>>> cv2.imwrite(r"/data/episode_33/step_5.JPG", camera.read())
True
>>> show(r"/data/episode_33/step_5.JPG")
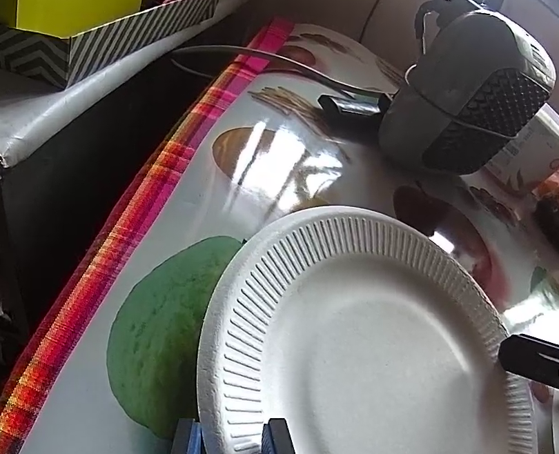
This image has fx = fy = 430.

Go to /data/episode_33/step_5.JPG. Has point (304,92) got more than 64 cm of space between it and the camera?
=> Nope.
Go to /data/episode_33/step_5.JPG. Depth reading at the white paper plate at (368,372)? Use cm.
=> 16.0
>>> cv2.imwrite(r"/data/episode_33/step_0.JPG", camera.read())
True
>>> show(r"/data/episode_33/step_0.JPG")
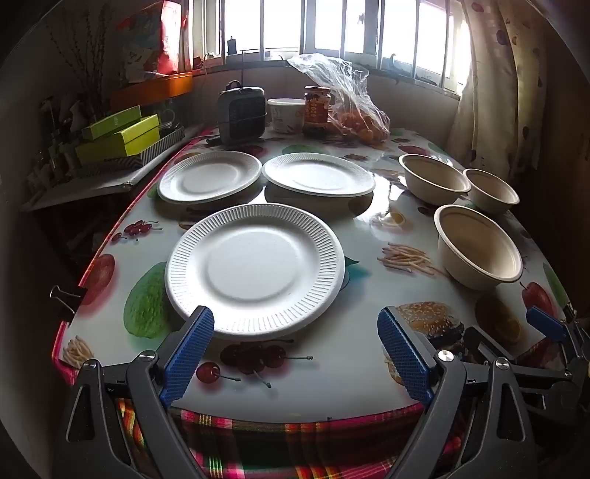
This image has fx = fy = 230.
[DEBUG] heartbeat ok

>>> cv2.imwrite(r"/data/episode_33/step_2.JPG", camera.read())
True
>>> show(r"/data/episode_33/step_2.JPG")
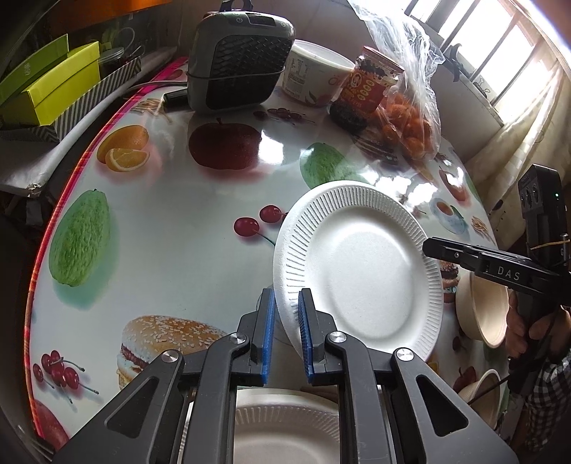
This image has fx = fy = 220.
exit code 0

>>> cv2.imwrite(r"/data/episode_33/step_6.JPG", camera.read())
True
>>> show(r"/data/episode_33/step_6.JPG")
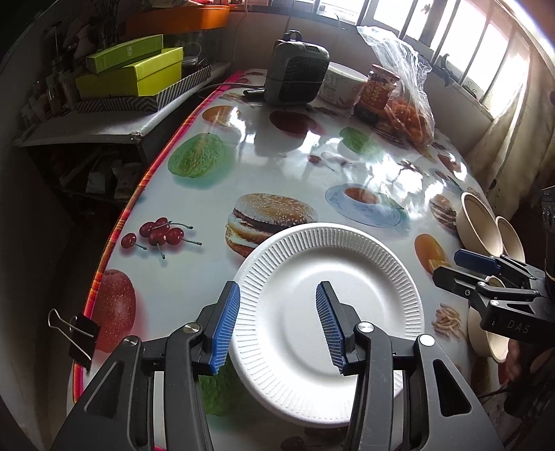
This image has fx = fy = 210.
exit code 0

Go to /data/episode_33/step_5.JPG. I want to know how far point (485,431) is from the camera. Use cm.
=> 16.6
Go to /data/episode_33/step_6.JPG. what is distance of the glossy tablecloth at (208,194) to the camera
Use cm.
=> 22.1
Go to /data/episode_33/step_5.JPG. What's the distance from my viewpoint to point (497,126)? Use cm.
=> 26.7
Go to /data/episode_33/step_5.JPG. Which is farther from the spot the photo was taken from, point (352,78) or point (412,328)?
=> point (352,78)
